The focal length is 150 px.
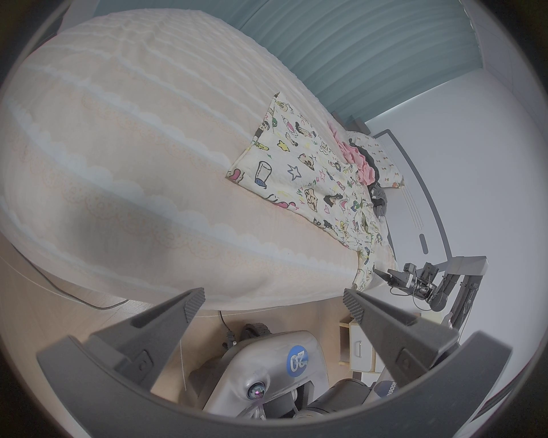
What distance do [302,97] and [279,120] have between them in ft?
1.71

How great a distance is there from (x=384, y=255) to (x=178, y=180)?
0.96 meters

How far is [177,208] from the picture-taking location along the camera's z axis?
110mm

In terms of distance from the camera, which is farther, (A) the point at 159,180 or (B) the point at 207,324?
(B) the point at 207,324

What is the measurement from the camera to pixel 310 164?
0.25m

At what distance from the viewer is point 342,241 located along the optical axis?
0.981 feet

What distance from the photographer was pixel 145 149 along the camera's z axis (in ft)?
0.32

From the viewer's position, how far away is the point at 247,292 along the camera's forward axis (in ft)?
0.52

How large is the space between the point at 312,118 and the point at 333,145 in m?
0.16

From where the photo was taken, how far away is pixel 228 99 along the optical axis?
203mm

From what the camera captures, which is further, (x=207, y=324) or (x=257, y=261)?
(x=207, y=324)

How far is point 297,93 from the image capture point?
58.1 cm

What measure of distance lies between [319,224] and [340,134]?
1023 millimetres

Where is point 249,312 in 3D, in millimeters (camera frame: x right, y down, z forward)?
(-104, 411, 582)

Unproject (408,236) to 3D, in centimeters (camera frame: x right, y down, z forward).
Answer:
(102.0, 13.1, 87.2)

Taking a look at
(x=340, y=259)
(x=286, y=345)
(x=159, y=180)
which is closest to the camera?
(x=159, y=180)

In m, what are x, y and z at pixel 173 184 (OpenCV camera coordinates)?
(-0.086, -0.030, 0.111)

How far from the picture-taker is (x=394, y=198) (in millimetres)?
1041

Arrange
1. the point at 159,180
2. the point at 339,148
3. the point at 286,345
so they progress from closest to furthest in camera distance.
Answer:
the point at 159,180 < the point at 286,345 < the point at 339,148

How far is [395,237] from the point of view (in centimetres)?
94.2

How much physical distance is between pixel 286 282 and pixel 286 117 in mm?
365

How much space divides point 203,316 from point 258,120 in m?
0.64

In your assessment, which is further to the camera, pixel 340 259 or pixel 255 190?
pixel 340 259
